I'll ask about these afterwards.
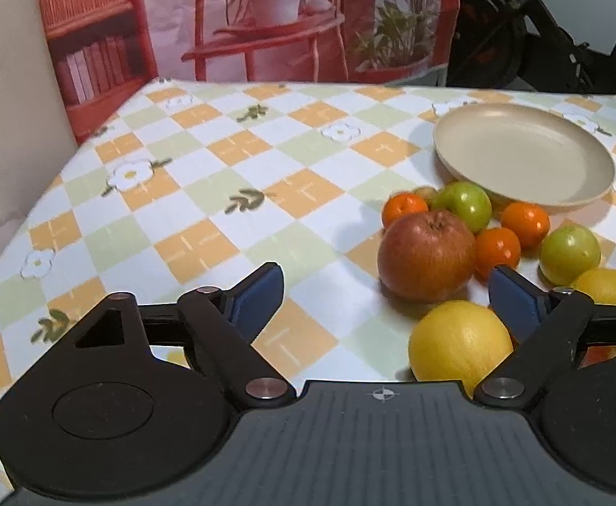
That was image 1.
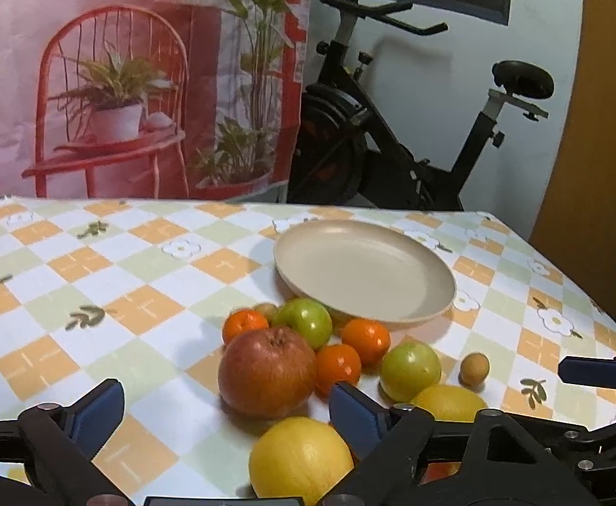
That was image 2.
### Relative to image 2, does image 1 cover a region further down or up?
down

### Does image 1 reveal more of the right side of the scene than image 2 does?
no

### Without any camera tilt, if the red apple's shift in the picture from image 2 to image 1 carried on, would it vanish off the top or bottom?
top

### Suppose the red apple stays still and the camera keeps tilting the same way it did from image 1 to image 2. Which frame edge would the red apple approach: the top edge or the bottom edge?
the bottom edge

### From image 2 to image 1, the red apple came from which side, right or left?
left

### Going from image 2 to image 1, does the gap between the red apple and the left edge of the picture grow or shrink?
grow

